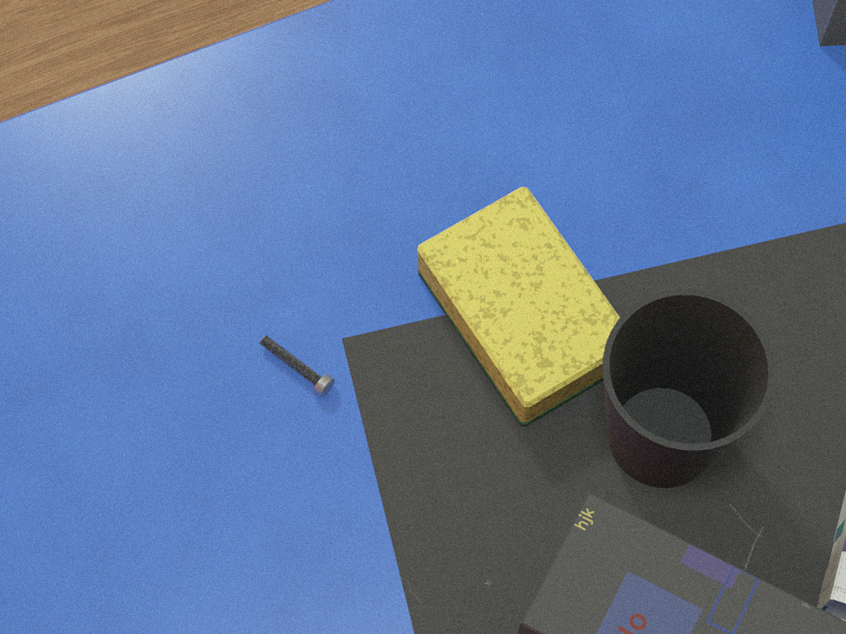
Question: If I'm looking through this camera, how far away is the sponge at pixel (520, 304)?
Answer: about 87.0 centimeters

Question: So how far away from us is the spot at pixel (31, 589) in this picture?
Answer: about 85.4 centimeters

Question: Looking at this photo, what's the depth of the bolt at pixel (299, 366)?
Answer: about 88.7 centimeters

Question: Depth to the spot at pixel (458, 300), please.
Answer: about 87.1 centimeters

